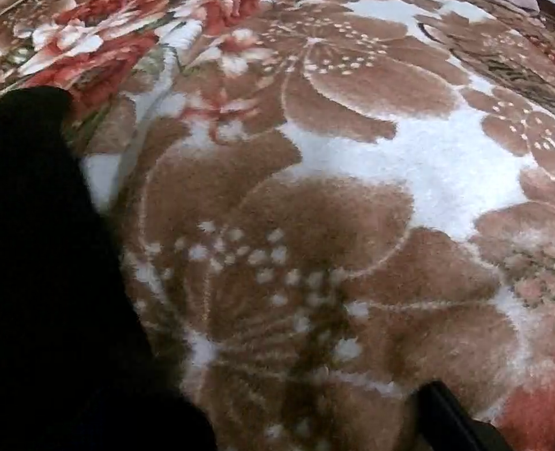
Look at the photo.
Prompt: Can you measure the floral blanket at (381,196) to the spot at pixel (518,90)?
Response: About 18.8 cm

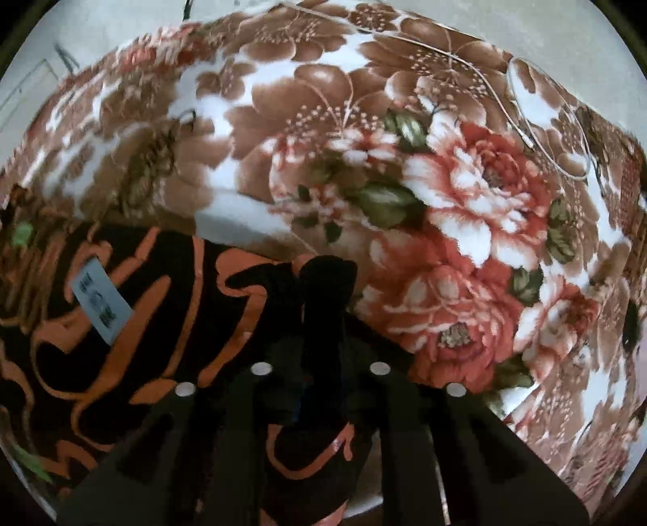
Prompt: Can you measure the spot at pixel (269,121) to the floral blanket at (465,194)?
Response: About 20.5 cm

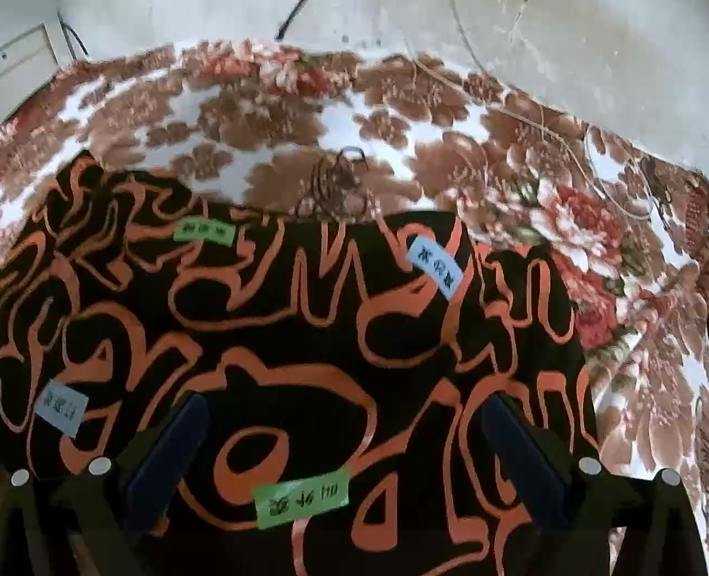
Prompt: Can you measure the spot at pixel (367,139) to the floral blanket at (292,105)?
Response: About 14.5 cm

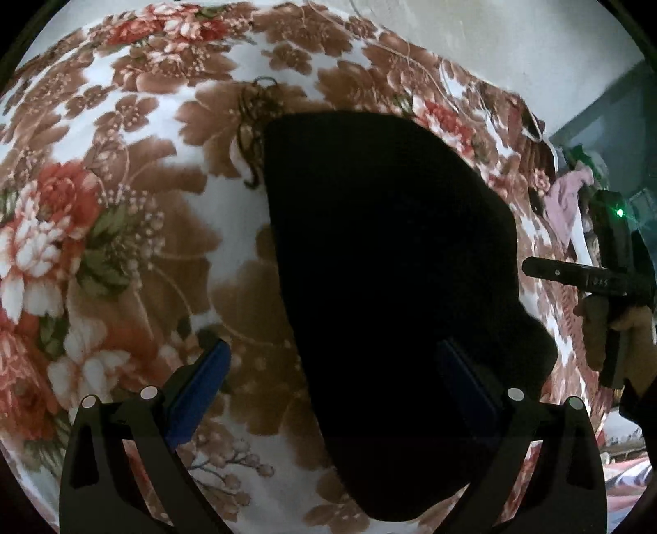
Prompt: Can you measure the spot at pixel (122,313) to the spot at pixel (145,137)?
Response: About 18.6 cm

